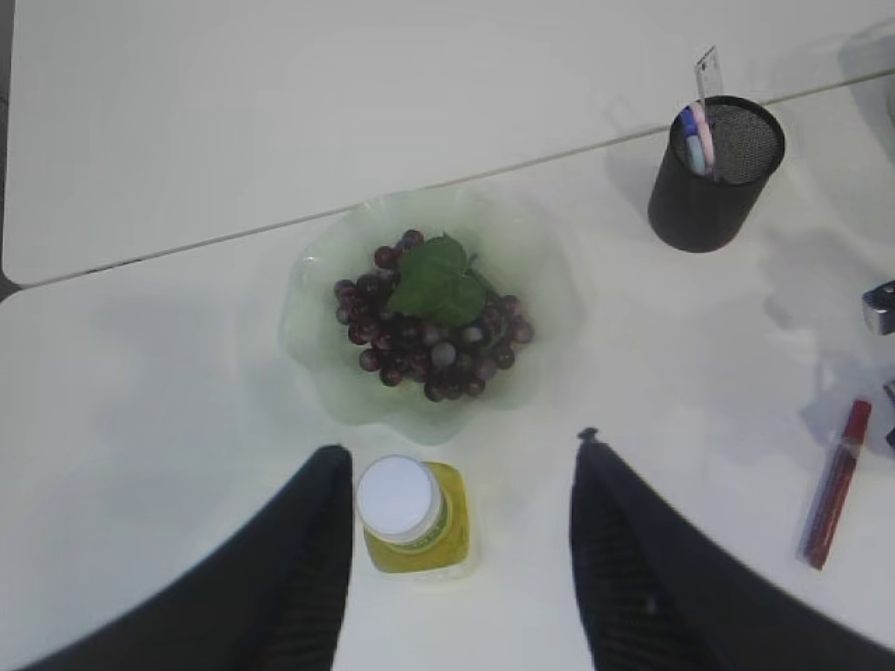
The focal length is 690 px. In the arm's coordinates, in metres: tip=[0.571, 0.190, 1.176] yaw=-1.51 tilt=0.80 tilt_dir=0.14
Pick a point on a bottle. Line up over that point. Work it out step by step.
Bottle: pixel (409, 519)
Spot straight below the gripper: (498, 597)
Error right in the picture ≈ -0.039 m
Error up in the picture ≈ 0.026 m
Picture right, in the arm's axes = (cos(yaw), sin(yaw)) = (cos(-1.51), sin(-1.51)) = (0.061, -0.998)
Picture up, in the arm's axes = (-sin(yaw), cos(yaw)) = (0.998, 0.061)
Move = error right × picture right + error up × picture up = -0.039 × (0.061, -0.998) + 0.026 × (0.998, 0.061) = (0.024, 0.041) m
New position = tip + move = (0.571, 0.190) + (0.024, 0.041) = (0.595, 0.231) m
Length of the move = √(0.024² + 0.041²) = 0.048 m
Lined up before moving (within 0.02 m)? 0.048 ≥ 0.02, so no
